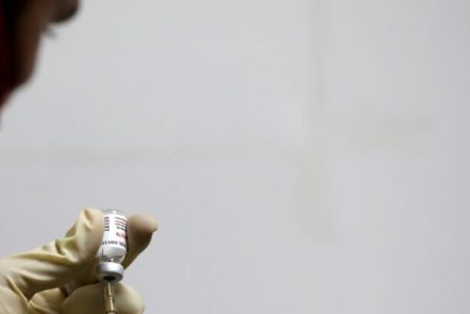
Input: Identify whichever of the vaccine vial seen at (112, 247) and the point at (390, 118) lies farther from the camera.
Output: The point at (390, 118).
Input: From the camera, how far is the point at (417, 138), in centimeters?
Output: The camera is 125.4 cm from the point at (417, 138).
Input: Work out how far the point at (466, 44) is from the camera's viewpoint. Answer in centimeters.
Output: Roughly 127.7 cm.
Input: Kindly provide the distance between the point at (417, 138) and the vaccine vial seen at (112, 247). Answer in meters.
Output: Roughly 0.356 m in a straight line.
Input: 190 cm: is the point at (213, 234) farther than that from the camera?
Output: Nope.
